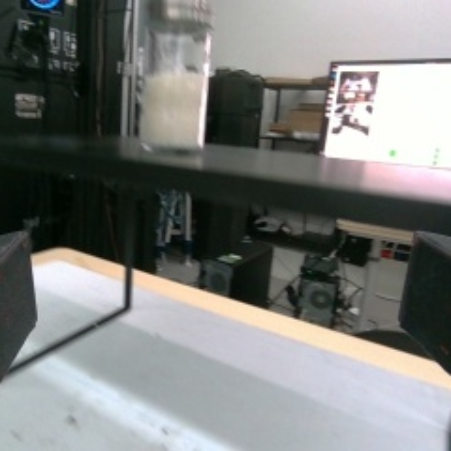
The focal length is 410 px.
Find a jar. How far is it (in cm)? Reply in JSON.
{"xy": [173, 85], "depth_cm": 27.6}
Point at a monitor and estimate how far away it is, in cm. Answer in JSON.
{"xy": [435, 113], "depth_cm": 129.5}
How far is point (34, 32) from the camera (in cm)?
115.6
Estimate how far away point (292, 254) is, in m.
2.96
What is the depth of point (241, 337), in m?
0.47
